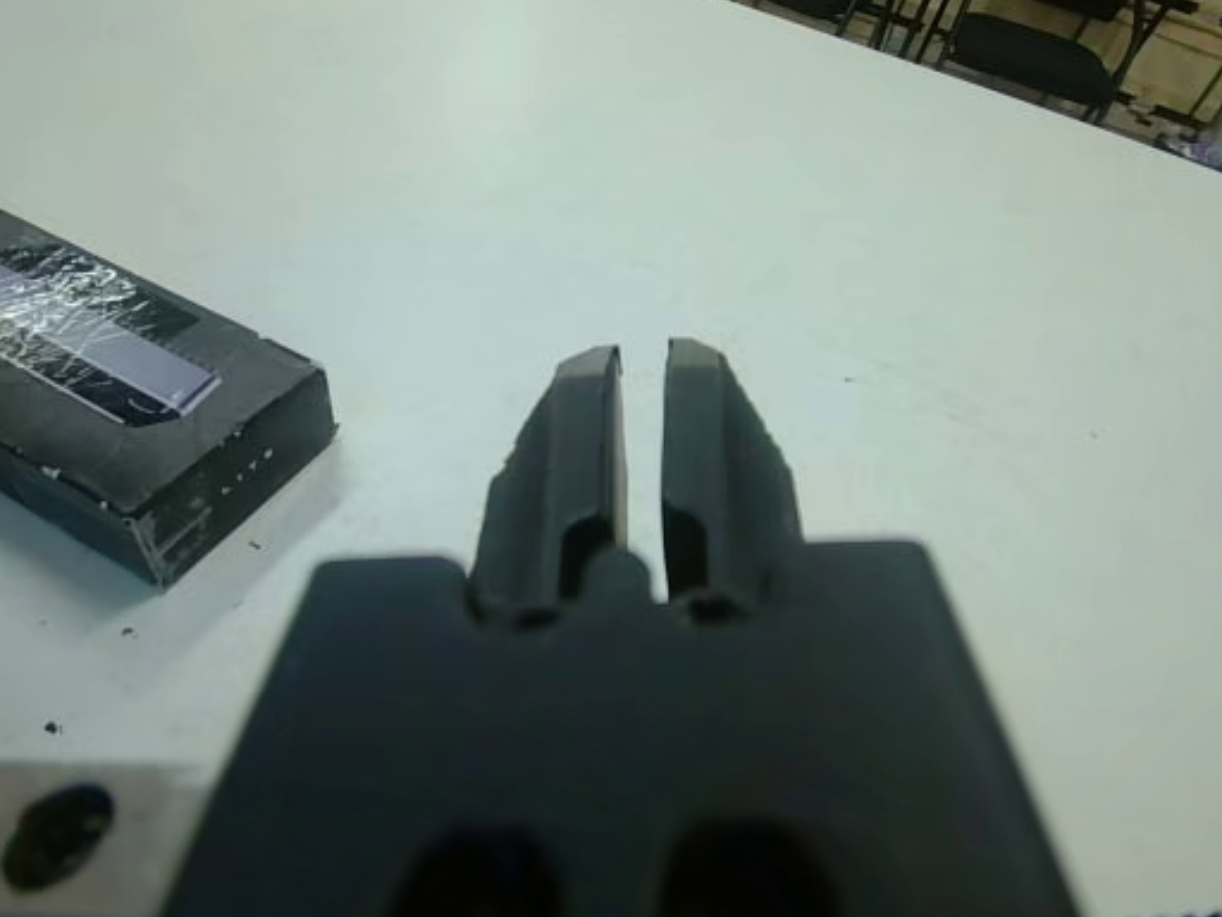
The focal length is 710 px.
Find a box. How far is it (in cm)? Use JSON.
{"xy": [108, 402], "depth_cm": 15.5}
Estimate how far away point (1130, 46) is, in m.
1.85
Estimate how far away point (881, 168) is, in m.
0.41
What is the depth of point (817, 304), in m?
0.28
